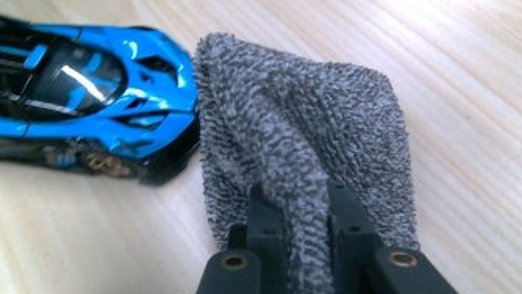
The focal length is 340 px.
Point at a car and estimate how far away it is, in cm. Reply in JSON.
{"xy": [66, 97], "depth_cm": 13.2}
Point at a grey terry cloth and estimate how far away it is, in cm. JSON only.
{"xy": [302, 116], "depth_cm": 10.2}
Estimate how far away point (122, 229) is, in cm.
13.5
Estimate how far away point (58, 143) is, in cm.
12.9
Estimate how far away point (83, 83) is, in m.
0.135
